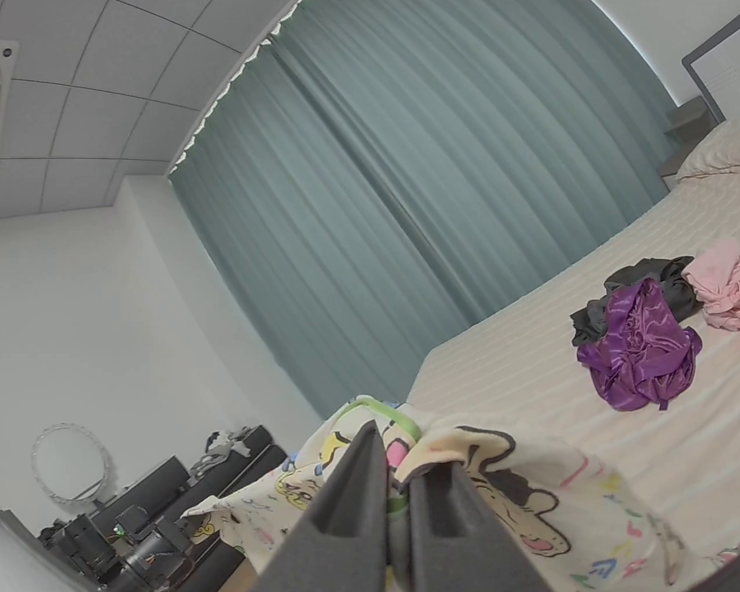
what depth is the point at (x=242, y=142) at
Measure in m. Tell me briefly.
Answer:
That's 2.04 meters.
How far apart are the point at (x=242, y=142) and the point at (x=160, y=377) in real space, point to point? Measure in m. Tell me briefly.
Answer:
That's roughly 1.88 meters.
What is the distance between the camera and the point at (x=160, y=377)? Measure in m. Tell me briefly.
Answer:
1.99 meters or so.
